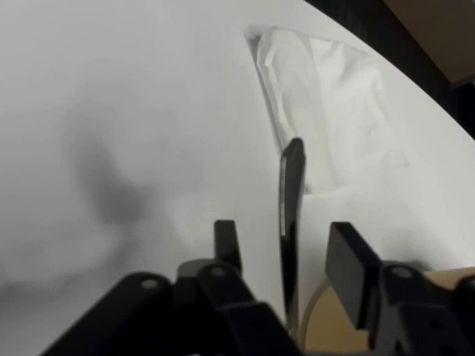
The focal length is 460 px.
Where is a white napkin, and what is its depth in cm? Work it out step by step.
Location: (322, 81)
Edges: (307, 36), (352, 182)
Span in the image = √((352 − 307)² + (182 − 36)²) = 153 px
Actual span ≈ 10.1 cm
Depth = focal length × actual span / span in the image = 460 × 10.1 / 153 = 30.4 cm
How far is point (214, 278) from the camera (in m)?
0.123
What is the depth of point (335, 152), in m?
0.298
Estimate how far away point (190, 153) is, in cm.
22.8
